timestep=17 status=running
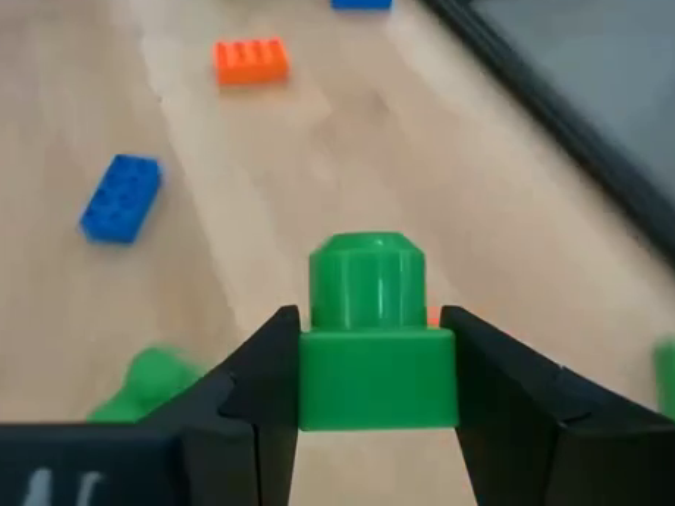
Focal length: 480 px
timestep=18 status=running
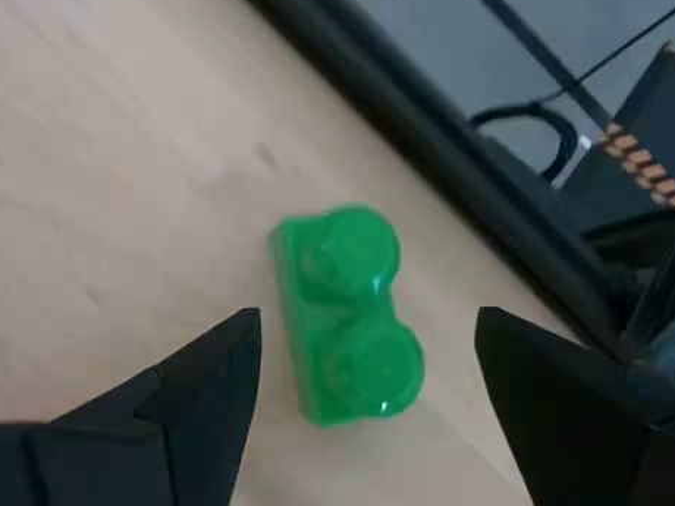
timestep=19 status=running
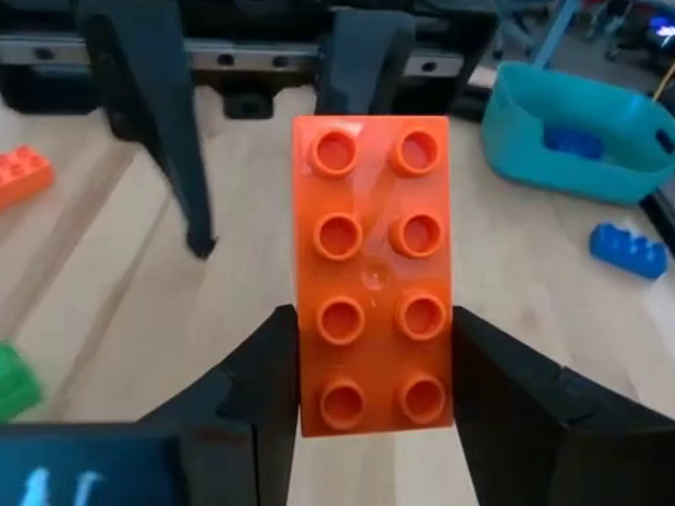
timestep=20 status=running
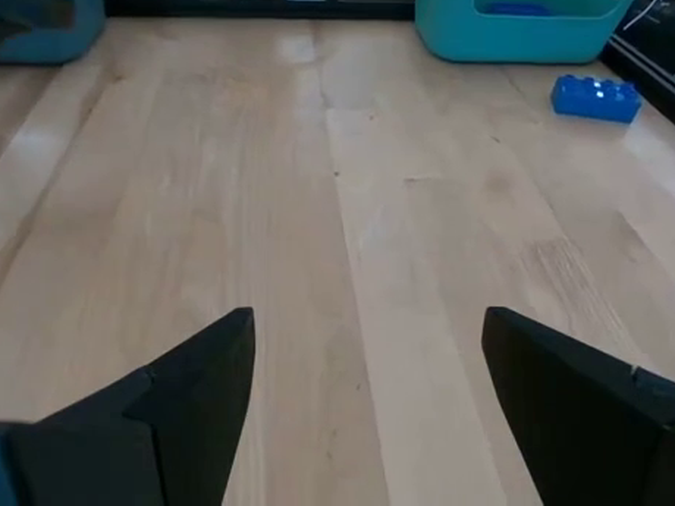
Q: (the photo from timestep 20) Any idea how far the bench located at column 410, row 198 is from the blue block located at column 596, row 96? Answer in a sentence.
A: The blue block located at column 596, row 96 lies at a distance from the bench located at column 410, row 198 of about 20.7 cm.
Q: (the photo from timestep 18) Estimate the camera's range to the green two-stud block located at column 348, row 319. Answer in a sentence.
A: From the lens, the green two-stud block located at column 348, row 319 is about 12.3 cm away.
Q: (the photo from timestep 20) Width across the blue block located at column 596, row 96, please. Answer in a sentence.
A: The physical width of the blue block located at column 596, row 96 comes out to 3.4 cm.
